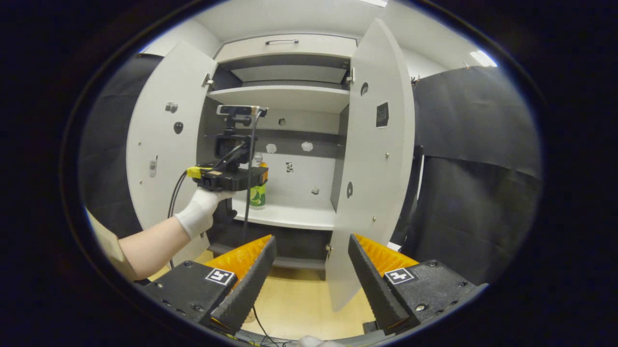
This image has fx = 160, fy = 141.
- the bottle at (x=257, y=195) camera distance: 47.9 centimeters
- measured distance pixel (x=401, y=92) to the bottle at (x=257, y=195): 47.9 centimeters
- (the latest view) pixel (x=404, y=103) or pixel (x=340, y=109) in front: Pixel (x=404, y=103)
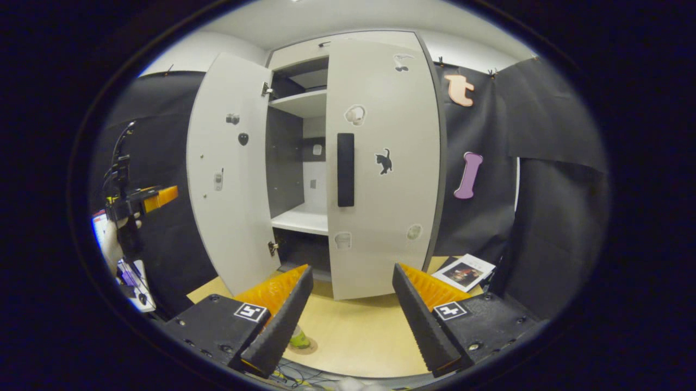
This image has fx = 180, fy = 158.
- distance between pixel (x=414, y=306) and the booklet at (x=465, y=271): 59.8 centimeters
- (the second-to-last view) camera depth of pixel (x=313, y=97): 42.6 centimeters
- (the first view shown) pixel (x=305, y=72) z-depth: 48.2 centimeters
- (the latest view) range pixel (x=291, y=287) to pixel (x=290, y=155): 57.2 centimeters
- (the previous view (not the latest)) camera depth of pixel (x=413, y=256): 74.8 centimeters
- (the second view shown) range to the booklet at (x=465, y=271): 48.3 centimeters
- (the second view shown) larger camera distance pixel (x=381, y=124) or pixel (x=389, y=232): Pixel (x=389, y=232)
